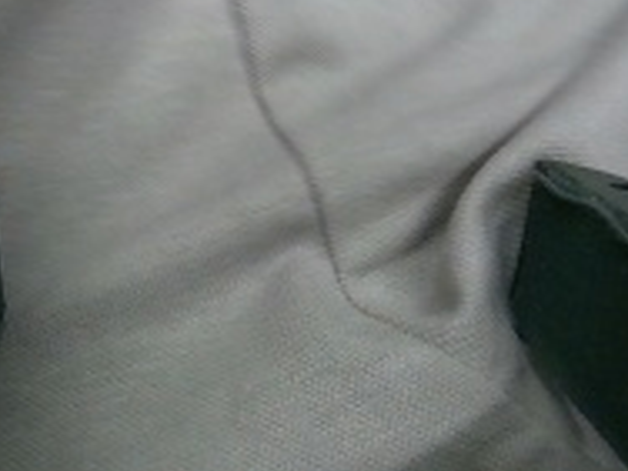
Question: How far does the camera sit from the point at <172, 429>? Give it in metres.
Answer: Somewhere near 0.097 m.

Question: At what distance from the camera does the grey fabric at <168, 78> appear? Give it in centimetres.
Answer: It's roughly 11.8 cm from the lens.

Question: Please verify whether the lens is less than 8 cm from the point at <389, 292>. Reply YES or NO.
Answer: NO

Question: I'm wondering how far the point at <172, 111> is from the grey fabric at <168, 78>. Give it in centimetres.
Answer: About 0.6 cm.

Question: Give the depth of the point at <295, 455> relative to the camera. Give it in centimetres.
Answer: Close to 9.6 cm.

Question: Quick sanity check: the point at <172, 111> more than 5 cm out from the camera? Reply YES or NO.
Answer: YES

